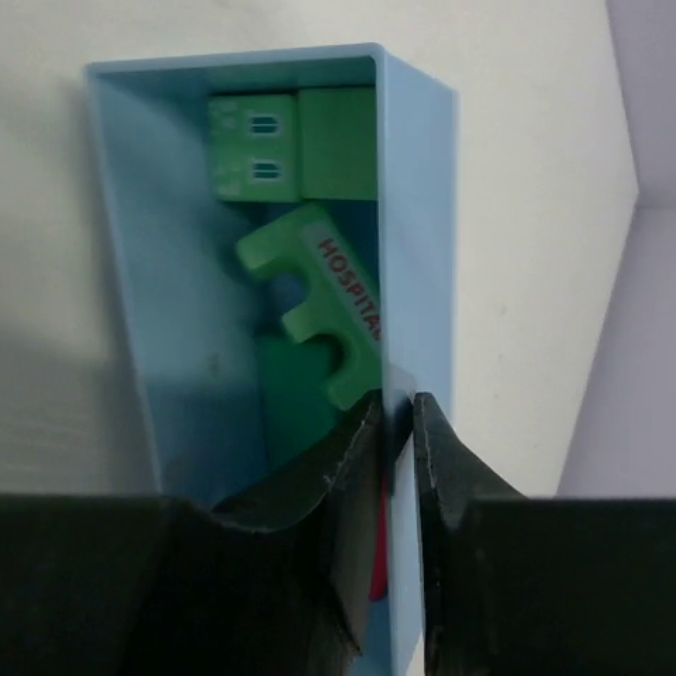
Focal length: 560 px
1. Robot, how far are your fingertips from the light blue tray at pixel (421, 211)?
5 centimetres
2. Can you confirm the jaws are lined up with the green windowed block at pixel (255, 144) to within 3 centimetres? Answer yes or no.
no
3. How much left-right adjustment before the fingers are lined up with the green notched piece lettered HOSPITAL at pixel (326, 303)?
left by 2 centimetres
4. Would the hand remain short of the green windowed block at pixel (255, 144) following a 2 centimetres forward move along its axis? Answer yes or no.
yes
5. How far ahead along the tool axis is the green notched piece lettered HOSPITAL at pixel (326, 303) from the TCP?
3 centimetres
